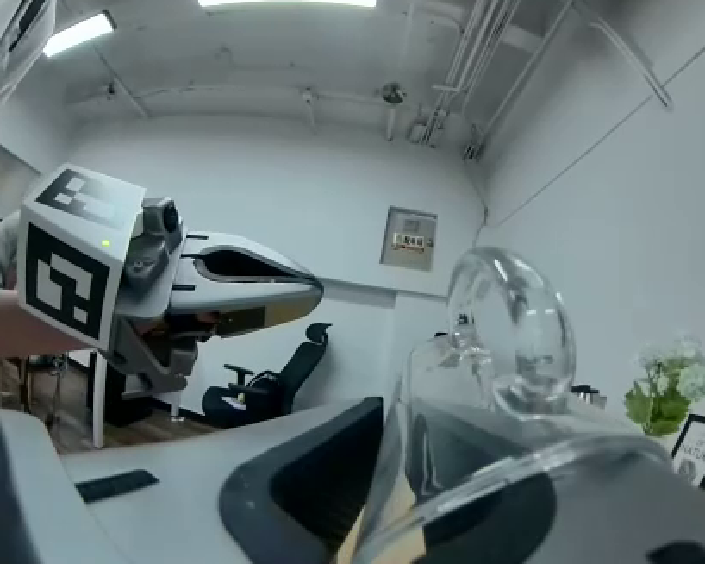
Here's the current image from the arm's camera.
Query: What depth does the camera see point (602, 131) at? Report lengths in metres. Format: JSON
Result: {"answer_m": 0.81}
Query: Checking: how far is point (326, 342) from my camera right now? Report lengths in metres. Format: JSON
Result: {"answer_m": 1.96}
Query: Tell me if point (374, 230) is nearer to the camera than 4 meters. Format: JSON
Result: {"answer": true}
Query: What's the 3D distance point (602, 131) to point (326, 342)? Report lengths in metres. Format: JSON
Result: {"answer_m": 2.17}
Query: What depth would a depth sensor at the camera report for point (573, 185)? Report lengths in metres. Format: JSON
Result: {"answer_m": 1.06}
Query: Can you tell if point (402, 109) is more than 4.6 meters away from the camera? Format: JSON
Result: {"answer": false}
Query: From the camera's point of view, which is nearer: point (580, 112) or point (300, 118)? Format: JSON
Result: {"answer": "point (580, 112)"}
